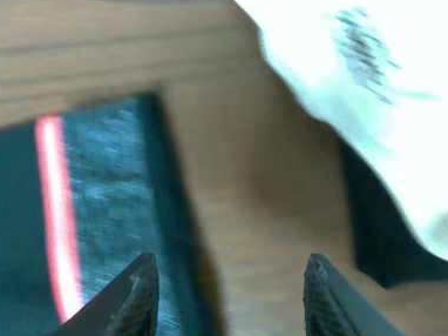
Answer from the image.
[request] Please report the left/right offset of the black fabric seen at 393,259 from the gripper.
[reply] 0.07 m to the right, approximately.
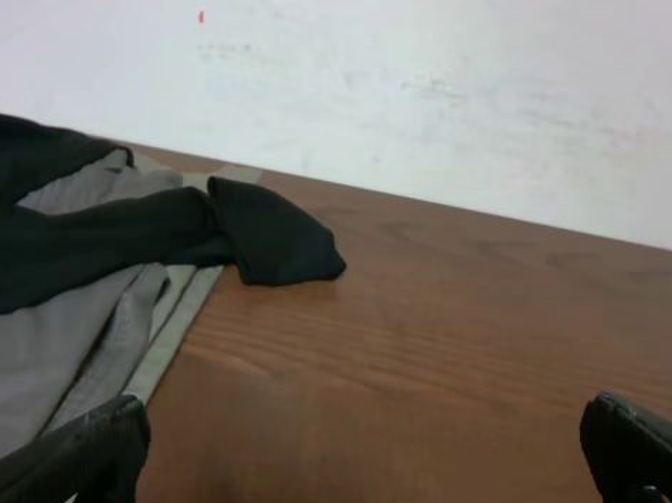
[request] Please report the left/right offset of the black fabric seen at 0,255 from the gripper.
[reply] 0.23 m to the left, approximately.
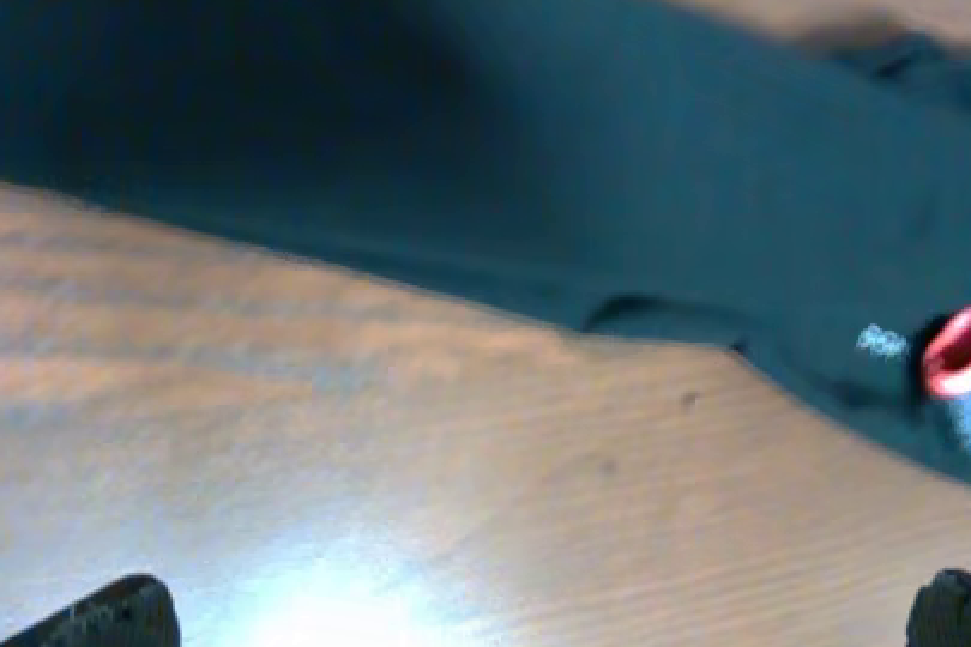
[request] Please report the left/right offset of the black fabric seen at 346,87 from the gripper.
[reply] 0.06 m to the left, approximately.
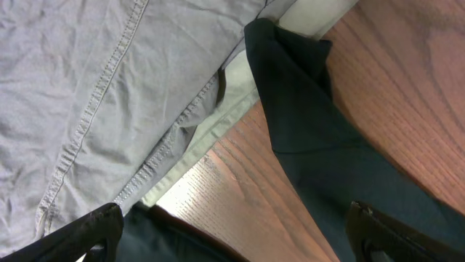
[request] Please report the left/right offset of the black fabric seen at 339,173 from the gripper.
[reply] 0.11 m to the right, approximately.
